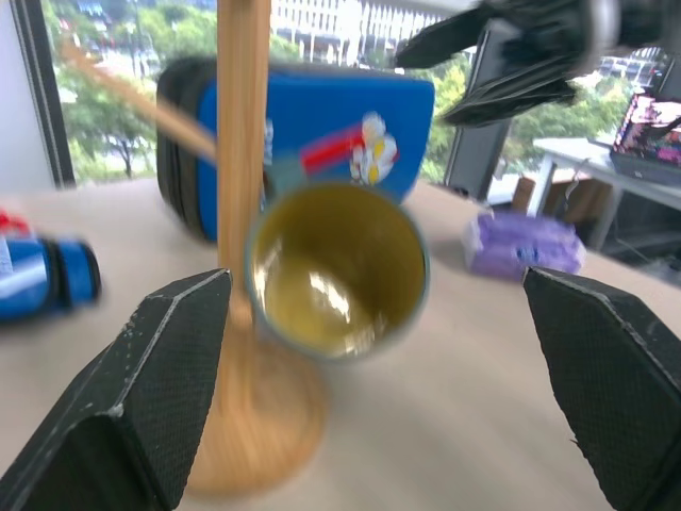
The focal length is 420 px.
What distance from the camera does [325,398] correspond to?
301mm

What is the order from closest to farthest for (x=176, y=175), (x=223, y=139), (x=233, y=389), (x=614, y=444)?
(x=614, y=444), (x=223, y=139), (x=233, y=389), (x=176, y=175)

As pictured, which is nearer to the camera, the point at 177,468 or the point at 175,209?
the point at 177,468

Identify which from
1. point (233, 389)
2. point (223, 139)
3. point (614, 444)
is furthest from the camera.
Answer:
point (233, 389)

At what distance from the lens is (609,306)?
6.8 cm

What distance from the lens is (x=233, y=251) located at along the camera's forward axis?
20.9 cm

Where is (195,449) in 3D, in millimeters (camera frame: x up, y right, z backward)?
(-36, -27, -77)

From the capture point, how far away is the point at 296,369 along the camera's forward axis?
31.0cm

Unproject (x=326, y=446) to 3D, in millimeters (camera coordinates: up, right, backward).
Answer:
(-122, -9, -269)

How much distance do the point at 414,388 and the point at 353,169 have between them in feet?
0.97

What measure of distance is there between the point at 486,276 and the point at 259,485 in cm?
35.4

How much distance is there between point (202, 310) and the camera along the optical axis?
3.21 inches

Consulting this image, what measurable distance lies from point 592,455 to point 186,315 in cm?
7.7

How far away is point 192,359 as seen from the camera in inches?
2.98

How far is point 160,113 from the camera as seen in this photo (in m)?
0.18

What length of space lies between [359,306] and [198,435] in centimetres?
17.9

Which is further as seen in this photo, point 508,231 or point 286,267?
point 508,231

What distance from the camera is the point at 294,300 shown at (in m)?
0.24

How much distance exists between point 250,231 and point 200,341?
5.14 inches

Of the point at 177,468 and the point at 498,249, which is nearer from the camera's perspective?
the point at 177,468

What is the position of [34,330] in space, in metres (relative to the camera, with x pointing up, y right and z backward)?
(-0.056, -0.231, -0.315)

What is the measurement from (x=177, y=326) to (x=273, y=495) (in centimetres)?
20.7

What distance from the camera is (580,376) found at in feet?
0.25
